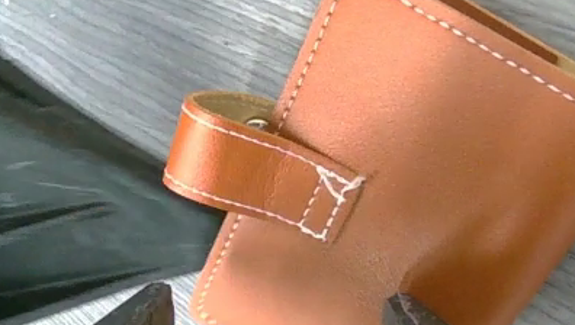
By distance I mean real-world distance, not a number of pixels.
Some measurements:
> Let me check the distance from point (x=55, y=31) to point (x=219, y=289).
The vector from point (x=55, y=31) to point (x=219, y=289) has a length of 14.5 cm.
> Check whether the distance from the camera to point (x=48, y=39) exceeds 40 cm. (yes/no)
no
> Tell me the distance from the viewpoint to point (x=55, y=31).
The range from the camera to point (x=55, y=31) is 25.4 cm.
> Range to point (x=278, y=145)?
The depth at point (x=278, y=145) is 14.0 cm.
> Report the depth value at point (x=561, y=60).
The distance from the camera to point (x=561, y=60) is 13.2 cm.
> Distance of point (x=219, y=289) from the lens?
In camera coordinates, point (x=219, y=289) has a depth of 16.2 cm.
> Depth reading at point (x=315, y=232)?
The depth at point (x=315, y=232) is 14.3 cm.
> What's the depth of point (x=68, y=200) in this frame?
Point (x=68, y=200) sits 15.6 cm from the camera.
